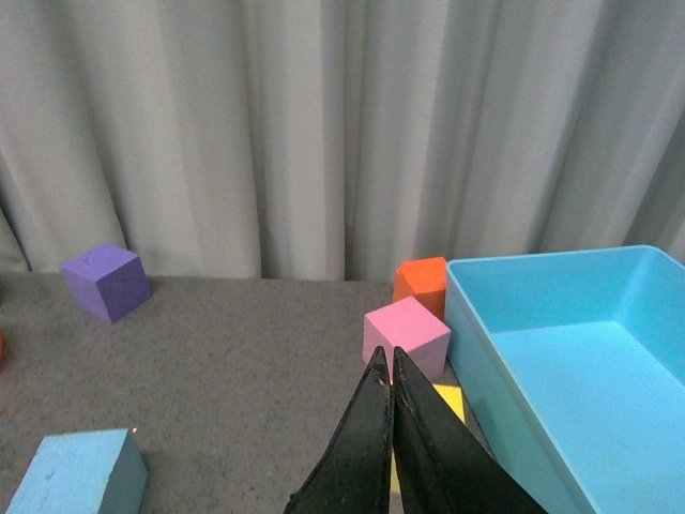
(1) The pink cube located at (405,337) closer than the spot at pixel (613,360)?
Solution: Yes
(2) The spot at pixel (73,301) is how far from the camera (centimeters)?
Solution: 52.1 centimeters
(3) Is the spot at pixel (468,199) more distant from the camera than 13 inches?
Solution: Yes
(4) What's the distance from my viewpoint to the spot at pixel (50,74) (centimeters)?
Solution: 42.0 centimeters
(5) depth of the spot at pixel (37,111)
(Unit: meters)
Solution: 0.432 meters
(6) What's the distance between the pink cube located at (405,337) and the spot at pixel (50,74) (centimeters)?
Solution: 43.1 centimeters
